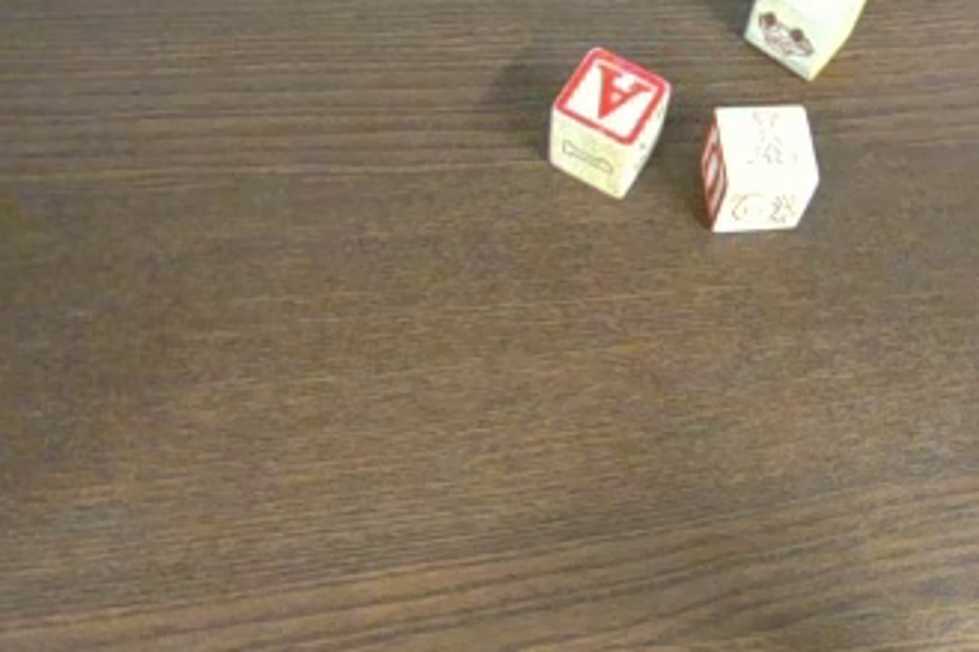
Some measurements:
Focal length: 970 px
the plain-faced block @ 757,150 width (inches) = 1.5
